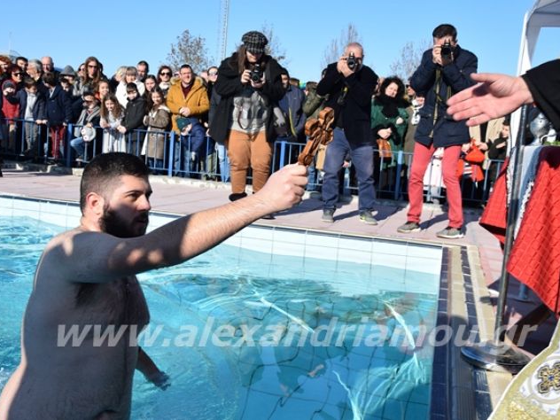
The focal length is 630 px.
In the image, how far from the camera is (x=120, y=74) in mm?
11742

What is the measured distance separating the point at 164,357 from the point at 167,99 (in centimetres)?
710

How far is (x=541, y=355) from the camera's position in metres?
1.77

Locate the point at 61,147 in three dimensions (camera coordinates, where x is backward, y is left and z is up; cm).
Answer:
(-1203, 420, 120)

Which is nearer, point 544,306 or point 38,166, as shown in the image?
point 544,306

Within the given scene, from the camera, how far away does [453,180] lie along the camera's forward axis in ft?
22.0

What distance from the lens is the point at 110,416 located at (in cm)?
233

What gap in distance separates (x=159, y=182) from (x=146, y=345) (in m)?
6.59

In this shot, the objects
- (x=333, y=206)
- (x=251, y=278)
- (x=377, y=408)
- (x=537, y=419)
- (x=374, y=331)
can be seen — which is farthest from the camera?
(x=333, y=206)

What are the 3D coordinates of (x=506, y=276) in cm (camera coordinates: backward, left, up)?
(-332, -120, -35)

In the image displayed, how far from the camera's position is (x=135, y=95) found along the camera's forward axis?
11.0 metres

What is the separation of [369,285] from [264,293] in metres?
1.01

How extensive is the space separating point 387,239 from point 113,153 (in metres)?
4.57

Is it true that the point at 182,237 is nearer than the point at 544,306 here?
Yes

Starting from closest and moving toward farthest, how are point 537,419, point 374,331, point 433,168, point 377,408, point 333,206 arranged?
point 537,419 < point 377,408 < point 374,331 < point 333,206 < point 433,168

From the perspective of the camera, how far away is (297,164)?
5.79 ft

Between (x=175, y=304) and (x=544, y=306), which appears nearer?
(x=544, y=306)

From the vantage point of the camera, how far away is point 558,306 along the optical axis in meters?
2.72

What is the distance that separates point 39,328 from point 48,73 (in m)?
10.9

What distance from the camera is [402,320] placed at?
498 centimetres

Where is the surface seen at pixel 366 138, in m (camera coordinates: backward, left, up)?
(-7.36, -1.02, 0.84)

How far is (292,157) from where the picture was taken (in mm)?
10688

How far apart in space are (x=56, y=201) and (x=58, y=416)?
5.87 metres
